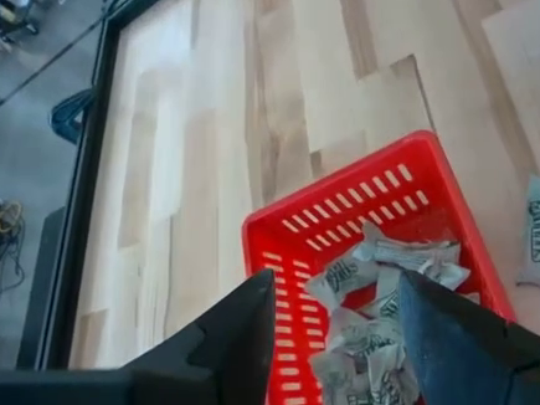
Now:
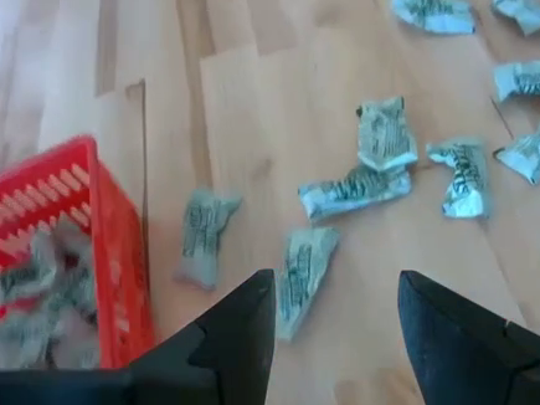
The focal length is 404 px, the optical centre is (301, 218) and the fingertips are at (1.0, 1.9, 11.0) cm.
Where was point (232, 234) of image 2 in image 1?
out of view
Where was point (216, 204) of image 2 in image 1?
out of view
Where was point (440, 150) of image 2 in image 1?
out of view
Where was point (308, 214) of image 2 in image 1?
out of view
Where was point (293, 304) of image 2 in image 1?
out of view
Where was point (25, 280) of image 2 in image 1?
[346, 279]
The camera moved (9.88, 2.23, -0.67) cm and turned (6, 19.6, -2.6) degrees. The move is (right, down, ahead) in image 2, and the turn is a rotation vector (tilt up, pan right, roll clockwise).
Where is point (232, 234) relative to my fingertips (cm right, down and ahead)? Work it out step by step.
In image 1: out of view, so can't triangulate
Depth ~ 22.3 cm
Right of the camera = (x - centre x) * depth / focal length = (232 - 301) * 22.3 / 404 = -3.8 cm
Down from the camera = (y - centre y) * depth / focal length = (234 - 218) * 22.3 / 404 = 0.9 cm
Offset = (right, down, depth) - fingertips = (-3.8, 0.9, 22.3) - (1.0, 1.9, 11.0) = (-4.8, -1.0, 11.3) cm
Would closing now pinch that exact spot? no
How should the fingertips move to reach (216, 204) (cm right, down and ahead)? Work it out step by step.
In image 1: out of view, so can't triangulate
Depth ~ 22.5 cm
Right of the camera = (x - centre x) * depth / focal length = (216 - 301) * 22.5 / 404 = -4.7 cm
Down from the camera = (y - centre y) * depth / focal length = (204 - 218) * 22.5 / 404 = -0.8 cm
Offset = (right, down, depth) - fingertips = (-4.7, -0.8, 22.5) - (1.0, 1.9, 11.0) = (-5.7, -2.7, 11.5) cm
Would closing now pinch that exact spot? no
